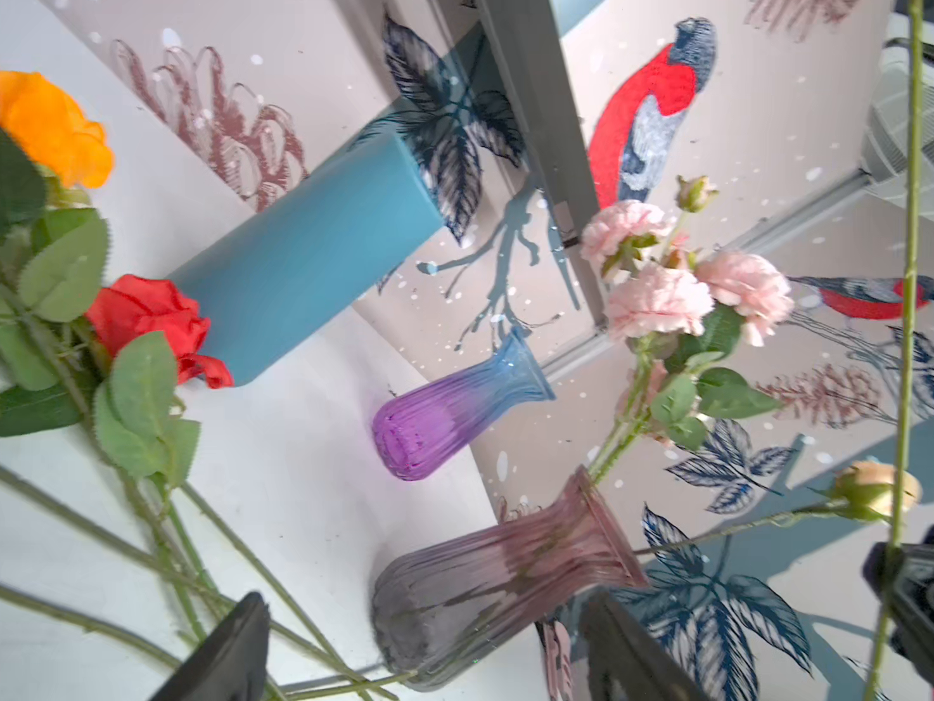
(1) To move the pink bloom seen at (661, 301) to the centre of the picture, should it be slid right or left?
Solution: Left.
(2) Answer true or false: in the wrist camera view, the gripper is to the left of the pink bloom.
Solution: True.
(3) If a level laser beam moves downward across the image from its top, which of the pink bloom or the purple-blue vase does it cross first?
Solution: The pink bloom.
